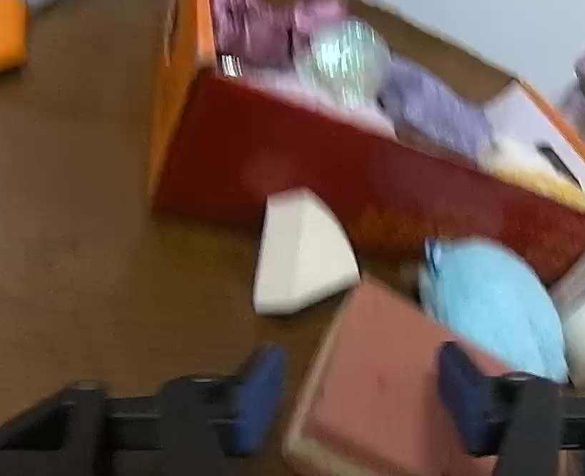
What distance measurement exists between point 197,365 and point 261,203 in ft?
0.24

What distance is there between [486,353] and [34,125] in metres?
0.21

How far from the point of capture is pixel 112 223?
0.20 meters

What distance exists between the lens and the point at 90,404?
0.09m

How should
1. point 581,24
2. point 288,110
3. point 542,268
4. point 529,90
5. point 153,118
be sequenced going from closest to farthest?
point 288,110
point 153,118
point 542,268
point 529,90
point 581,24

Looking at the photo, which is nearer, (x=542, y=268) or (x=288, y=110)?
(x=288, y=110)

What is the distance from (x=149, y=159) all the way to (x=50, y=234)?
70 millimetres

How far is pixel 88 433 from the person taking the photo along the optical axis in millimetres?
80

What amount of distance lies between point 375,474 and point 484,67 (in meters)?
0.41

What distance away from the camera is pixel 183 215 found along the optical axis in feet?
0.71

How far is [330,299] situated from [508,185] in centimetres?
9.7

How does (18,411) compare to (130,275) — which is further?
(130,275)

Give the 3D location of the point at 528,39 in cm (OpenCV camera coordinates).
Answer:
(52.7, -45.4, 106.6)

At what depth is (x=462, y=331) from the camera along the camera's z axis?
0.690 ft

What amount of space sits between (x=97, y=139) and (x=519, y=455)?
0.711ft

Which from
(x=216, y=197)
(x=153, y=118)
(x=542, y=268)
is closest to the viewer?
(x=216, y=197)

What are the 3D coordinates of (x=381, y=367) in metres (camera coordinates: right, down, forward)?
(0.028, 0.041, 0.164)

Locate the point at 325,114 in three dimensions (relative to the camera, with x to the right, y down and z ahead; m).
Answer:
(0.011, -0.044, 0.187)

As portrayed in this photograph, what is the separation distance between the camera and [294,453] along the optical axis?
0.16m

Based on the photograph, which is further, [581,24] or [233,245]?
[581,24]

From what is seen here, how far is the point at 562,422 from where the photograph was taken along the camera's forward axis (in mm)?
79

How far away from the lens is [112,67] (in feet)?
0.91

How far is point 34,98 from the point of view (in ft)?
0.75
